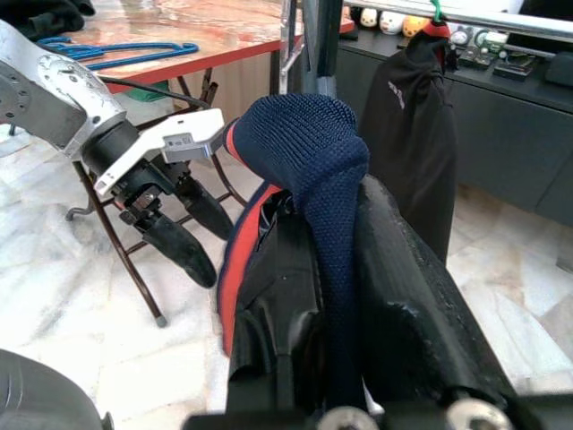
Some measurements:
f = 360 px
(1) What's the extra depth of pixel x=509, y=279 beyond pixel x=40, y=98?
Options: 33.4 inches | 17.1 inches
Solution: 33.4 inches
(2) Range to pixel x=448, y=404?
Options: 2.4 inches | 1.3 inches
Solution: 2.4 inches
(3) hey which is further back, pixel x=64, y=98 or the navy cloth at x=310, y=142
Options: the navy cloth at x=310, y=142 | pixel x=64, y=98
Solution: pixel x=64, y=98
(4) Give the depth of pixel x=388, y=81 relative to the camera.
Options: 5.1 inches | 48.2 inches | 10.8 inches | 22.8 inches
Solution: 22.8 inches
